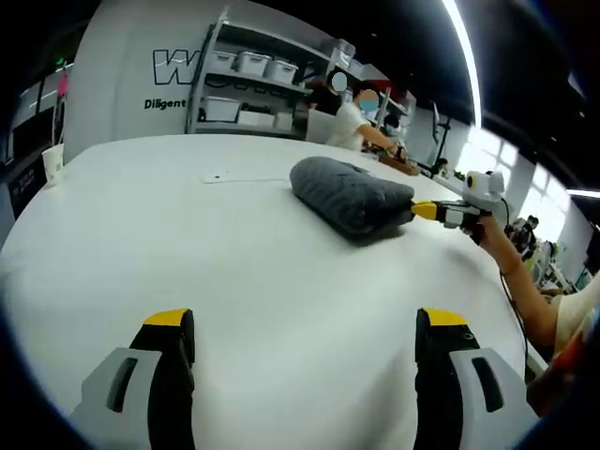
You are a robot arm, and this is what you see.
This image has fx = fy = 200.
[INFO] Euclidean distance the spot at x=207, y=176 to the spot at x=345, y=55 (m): 2.94
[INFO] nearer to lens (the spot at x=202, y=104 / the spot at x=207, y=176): spot at x=207, y=176
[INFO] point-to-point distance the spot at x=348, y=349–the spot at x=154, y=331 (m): 0.13
